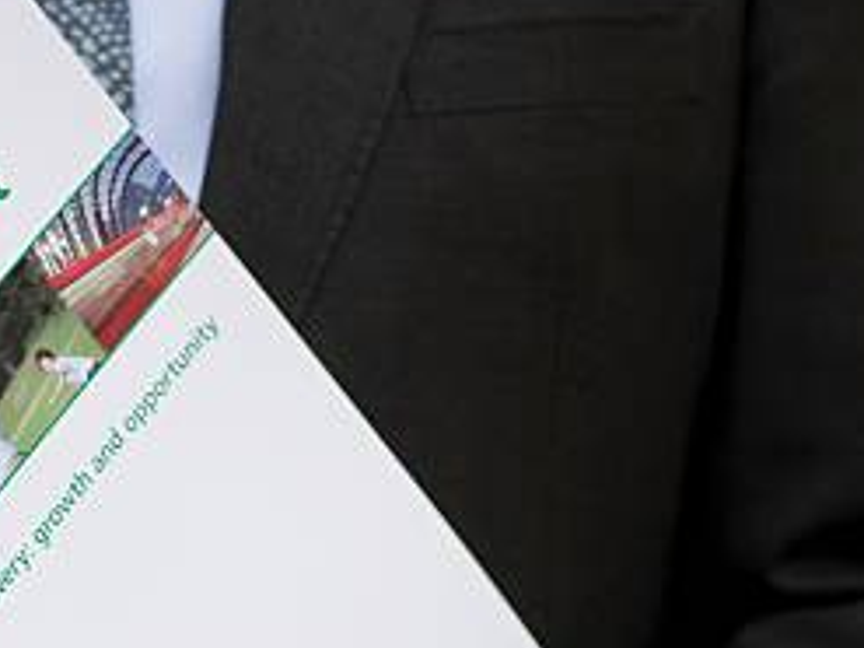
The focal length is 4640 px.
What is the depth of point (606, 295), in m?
1.578
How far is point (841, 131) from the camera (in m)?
1.612
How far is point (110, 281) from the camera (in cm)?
139.3
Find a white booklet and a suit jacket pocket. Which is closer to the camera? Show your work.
White booklet: at (22, 520), depth ≈ 138.2 cm
Suit jacket pocket: at (561, 64), depth ≈ 157.7 cm
Compare the depths: 138.2 < 157.7
Closer: white booklet
